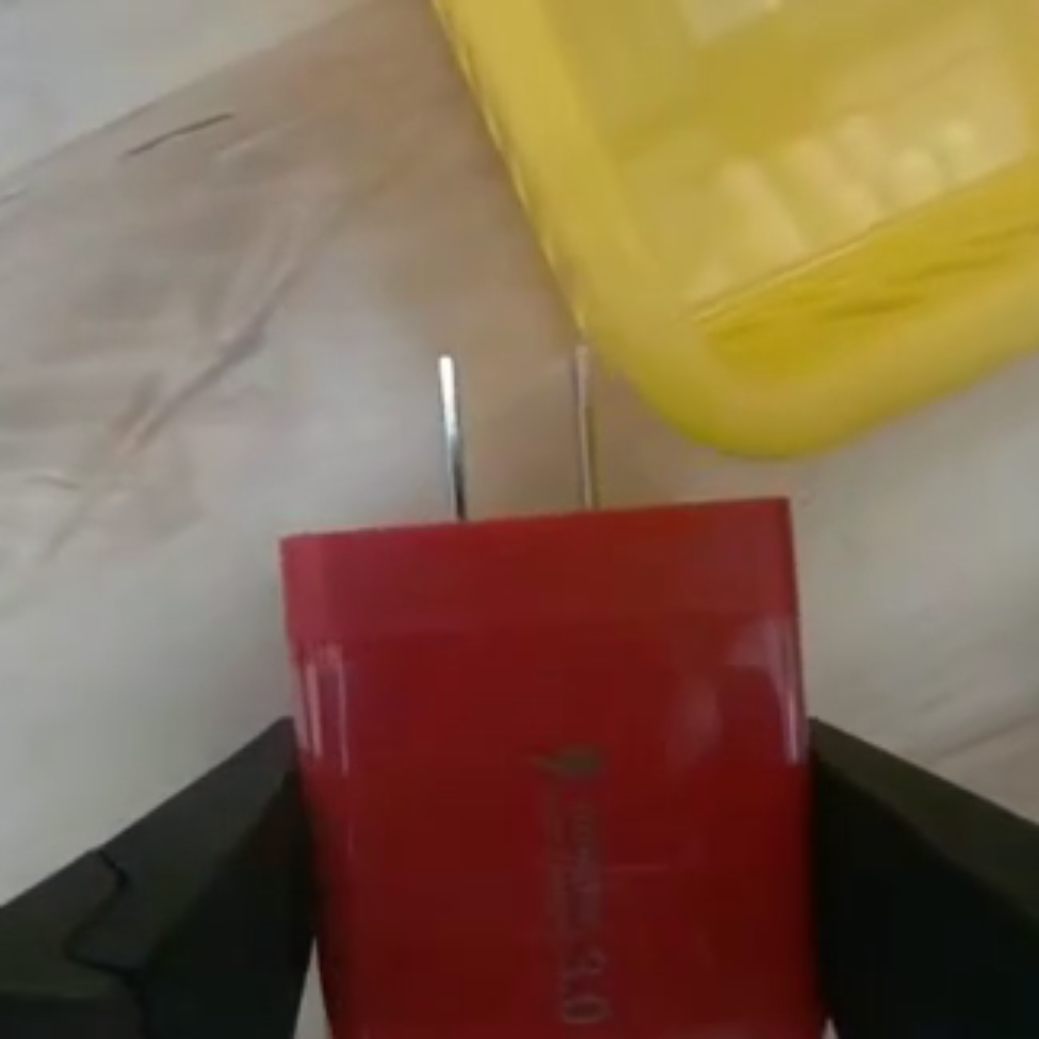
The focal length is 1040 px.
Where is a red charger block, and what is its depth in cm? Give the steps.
Position in the image: (557, 733)
Edges: (318, 848), (806, 808)
Size in pixels = sqrt((806 - 318)^2 + (848 - 808)^2) = 490 px
True size ≈ 4.2 cm
Depth = focal length * true size / size in pixels = 1040 * 4.2 / 490 = 8.9 cm
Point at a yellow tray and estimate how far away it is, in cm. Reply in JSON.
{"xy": [855, 190], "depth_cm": 11.6}
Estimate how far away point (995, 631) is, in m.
0.12
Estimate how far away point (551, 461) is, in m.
0.12
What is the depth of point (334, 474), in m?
0.12
